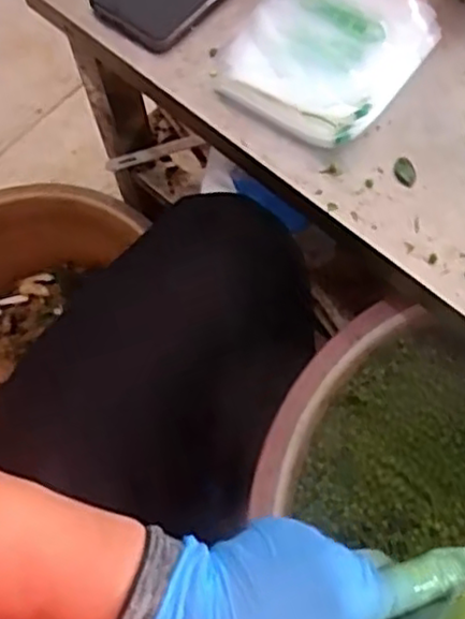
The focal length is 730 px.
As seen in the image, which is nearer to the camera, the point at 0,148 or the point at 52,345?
the point at 52,345

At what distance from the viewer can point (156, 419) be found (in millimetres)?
543

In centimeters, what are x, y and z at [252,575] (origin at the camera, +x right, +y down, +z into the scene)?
(1.0, 12.7, 36.9)

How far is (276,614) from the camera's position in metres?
0.36

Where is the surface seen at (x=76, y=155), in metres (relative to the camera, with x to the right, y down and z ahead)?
(-0.223, -0.222, 1.045)

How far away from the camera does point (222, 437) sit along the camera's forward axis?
0.55 metres

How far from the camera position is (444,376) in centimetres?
51.6

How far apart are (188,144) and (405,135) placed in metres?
0.32

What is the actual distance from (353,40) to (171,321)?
237 millimetres

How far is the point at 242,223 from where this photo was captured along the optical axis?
1.728ft

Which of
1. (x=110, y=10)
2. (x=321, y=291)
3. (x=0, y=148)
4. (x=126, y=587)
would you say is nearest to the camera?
(x=126, y=587)

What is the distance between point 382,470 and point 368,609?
15.1 cm

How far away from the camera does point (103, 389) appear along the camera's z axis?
535 millimetres

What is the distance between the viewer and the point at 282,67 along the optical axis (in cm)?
46.7

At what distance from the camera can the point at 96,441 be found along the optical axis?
1.769 ft

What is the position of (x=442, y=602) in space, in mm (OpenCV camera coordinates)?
(108, 149, 386)

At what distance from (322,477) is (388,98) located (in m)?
0.26

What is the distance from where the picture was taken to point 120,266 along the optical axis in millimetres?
514

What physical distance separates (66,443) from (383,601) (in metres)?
0.26

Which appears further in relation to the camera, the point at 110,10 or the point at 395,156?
the point at 110,10

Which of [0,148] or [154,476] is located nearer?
[154,476]

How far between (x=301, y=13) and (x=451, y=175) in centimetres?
15.4

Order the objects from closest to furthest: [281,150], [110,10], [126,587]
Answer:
[126,587] → [281,150] → [110,10]
